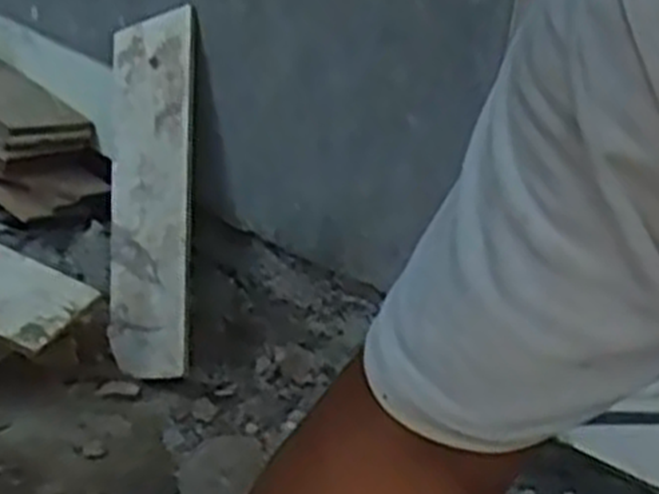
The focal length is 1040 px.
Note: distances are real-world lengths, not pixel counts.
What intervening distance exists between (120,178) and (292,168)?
0.16 metres

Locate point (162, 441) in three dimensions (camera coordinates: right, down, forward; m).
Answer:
(-0.129, 0.151, 0.797)

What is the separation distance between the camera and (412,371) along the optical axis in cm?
38.2

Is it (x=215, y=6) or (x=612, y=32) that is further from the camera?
(x=215, y=6)

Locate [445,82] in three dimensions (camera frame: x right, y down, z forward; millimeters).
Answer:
(81, -114, 726)

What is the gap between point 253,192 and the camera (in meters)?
0.87

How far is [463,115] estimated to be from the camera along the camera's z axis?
718mm

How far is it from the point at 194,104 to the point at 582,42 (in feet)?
1.98

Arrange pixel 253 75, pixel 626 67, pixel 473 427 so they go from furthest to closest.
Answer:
pixel 253 75 → pixel 473 427 → pixel 626 67

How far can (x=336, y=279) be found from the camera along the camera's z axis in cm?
85.1

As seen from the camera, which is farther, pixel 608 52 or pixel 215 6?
pixel 215 6

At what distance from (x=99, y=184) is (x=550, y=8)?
2.465ft

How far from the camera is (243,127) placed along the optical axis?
33.60 inches

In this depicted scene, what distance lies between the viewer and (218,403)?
33.40 inches

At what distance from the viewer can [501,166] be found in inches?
13.06

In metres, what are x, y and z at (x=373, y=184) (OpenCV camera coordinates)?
(0.033, -0.047, 0.787)

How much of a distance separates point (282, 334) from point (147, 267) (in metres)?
0.13

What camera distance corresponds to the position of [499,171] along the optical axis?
33.4cm

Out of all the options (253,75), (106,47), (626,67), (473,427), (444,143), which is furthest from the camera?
(106,47)

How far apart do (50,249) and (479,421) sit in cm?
68.6

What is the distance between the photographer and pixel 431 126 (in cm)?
73.9

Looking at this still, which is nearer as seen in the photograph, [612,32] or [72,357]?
[612,32]

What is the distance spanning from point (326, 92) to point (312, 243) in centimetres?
12.9
